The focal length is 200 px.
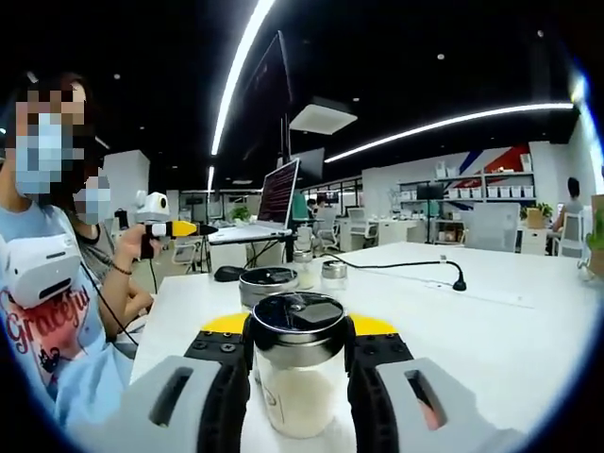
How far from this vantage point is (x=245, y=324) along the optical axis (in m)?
0.090

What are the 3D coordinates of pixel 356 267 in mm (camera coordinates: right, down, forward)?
(182, 136, 622)

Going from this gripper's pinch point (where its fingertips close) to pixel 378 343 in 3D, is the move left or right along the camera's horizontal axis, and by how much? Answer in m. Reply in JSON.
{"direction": "right", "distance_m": 0.023}

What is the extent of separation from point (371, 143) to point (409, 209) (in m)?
1.966

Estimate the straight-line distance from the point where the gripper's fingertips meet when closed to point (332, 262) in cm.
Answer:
22.6

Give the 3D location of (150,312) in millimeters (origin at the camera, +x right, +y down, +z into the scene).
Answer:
(-289, 168, 277)

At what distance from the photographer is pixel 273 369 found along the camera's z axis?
0.086m

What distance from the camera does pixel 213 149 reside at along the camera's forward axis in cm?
414.8

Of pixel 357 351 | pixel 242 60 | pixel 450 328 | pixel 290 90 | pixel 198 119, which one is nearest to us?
pixel 357 351

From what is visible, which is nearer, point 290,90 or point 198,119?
point 290,90

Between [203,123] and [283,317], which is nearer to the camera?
[283,317]

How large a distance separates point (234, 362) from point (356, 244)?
154.18 inches

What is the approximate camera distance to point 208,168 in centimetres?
481.3

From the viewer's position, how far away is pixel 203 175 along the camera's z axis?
477.3 cm

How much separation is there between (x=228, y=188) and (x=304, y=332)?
5371 mm

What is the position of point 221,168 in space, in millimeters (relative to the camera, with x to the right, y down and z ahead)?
(-2130, -1551, 4937)

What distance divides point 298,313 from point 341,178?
5.746 meters

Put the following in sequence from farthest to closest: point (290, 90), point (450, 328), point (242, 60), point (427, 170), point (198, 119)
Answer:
1. point (427, 170)
2. point (198, 119)
3. point (242, 60)
4. point (290, 90)
5. point (450, 328)

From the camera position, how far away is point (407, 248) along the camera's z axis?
0.876 meters

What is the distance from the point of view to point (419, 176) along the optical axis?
172.69 inches

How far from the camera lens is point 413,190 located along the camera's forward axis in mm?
4500

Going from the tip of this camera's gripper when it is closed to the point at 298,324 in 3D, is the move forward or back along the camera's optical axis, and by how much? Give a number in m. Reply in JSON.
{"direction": "back", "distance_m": 0.041}

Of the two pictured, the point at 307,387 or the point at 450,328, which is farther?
the point at 450,328

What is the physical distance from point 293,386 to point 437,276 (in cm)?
52.3

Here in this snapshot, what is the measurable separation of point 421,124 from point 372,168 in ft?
7.554

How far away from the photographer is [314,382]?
0.275ft

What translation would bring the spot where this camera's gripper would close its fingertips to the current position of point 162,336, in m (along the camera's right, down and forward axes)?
(-0.221, 0.114, 0.087)
